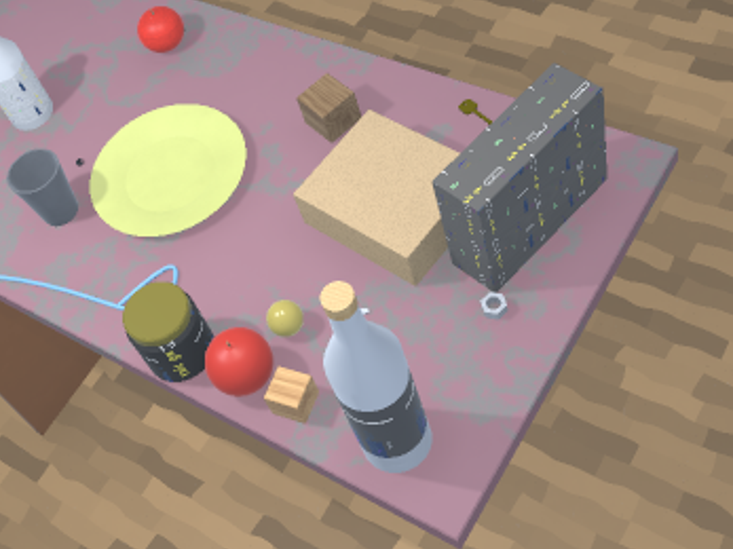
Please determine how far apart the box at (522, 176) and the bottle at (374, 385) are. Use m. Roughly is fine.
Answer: 0.3 meters.
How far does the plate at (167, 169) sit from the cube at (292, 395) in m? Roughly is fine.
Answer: 0.4 meters.
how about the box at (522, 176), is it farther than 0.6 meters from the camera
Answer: Yes.
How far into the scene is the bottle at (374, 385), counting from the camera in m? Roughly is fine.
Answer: 1.1 meters.
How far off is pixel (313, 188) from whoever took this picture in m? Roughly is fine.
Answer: 1.4 meters.
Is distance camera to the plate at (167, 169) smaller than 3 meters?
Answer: Yes.
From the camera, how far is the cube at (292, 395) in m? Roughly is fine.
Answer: 1.3 meters.
